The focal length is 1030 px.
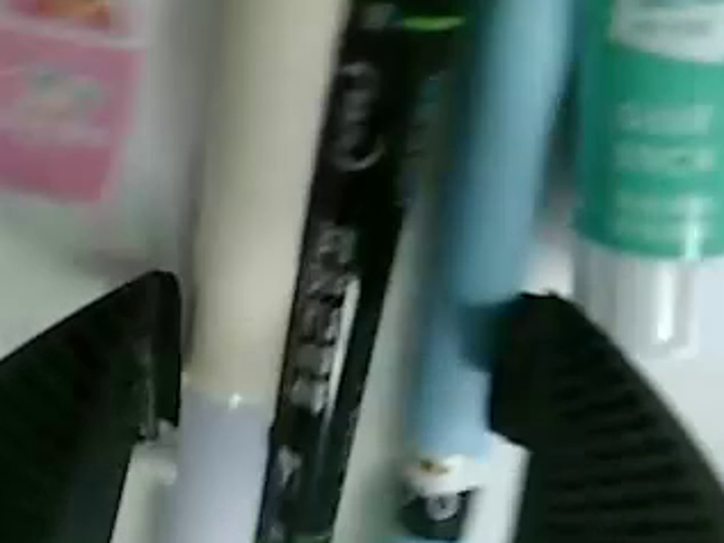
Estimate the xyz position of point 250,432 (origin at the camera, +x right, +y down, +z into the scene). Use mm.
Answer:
(-13, 18, 118)

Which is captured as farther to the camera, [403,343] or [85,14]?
[403,343]

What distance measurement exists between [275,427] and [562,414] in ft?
0.110

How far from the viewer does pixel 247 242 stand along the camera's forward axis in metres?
0.106

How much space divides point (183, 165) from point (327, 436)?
3.5 centimetres

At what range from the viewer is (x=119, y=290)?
0.372ft

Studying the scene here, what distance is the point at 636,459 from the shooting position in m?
0.098

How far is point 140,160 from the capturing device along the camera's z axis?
0.358ft

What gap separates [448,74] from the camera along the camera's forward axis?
0.343ft

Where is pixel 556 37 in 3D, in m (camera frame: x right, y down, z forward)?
(0.019, -0.023, 0.103)

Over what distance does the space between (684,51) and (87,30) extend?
56mm

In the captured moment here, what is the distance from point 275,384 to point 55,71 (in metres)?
0.045

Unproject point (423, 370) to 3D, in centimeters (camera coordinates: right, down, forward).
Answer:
(0.7, 1.1, 12.2)

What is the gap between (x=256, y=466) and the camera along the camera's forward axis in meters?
0.122

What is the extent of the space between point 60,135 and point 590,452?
5.6 centimetres

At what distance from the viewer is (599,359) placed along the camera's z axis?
4.28 inches

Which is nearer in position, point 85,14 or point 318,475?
point 85,14

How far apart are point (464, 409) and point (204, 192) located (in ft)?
0.130

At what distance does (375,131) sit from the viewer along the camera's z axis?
10.3 cm

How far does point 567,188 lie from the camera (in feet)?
0.384
